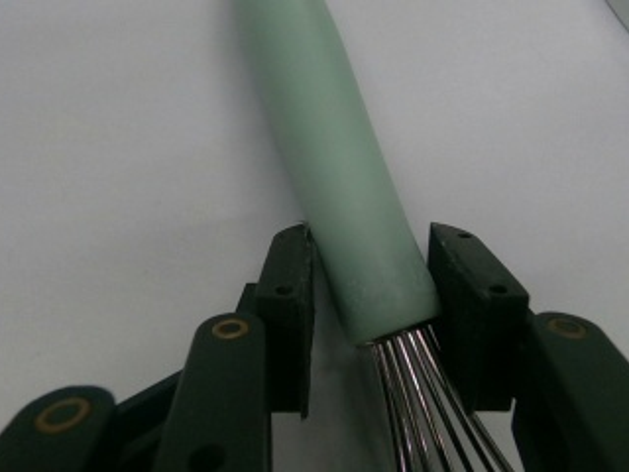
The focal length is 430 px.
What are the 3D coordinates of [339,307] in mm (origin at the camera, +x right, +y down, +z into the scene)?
(5, 14, 86)

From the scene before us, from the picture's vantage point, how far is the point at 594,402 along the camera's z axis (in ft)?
0.170

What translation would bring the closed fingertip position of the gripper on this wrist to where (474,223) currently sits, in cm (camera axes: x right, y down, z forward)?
(3.1, -1.1, 0.3)

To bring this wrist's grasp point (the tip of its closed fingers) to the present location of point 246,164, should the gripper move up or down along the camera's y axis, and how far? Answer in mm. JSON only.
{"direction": "up", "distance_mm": 27}

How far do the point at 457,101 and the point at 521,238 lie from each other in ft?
0.144

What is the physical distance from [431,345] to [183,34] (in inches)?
4.25

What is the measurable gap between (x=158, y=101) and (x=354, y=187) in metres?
0.067

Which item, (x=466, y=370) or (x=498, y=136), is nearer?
(x=466, y=370)

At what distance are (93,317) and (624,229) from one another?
5.67 inches

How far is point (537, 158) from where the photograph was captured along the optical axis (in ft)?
0.396

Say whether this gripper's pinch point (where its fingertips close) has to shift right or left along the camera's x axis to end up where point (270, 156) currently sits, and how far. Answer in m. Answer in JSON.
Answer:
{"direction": "left", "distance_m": 0.025}

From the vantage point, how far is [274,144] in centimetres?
11.7

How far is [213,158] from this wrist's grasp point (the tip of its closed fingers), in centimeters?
4.9

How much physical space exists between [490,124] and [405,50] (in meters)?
0.033

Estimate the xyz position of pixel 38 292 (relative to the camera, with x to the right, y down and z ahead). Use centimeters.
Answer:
(-6.8, 1.4, 10.6)

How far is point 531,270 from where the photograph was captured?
114mm

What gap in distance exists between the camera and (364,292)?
81 mm

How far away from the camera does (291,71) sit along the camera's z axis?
0.093 meters

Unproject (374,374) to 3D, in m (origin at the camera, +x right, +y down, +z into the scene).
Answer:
(0.015, 0.035, 0.106)

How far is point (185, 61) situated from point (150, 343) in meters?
0.077

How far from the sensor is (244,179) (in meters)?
0.115

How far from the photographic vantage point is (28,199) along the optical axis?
0.365 feet

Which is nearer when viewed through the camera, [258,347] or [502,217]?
[258,347]

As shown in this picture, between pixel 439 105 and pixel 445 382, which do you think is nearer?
pixel 445 382

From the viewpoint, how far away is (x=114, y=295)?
107mm
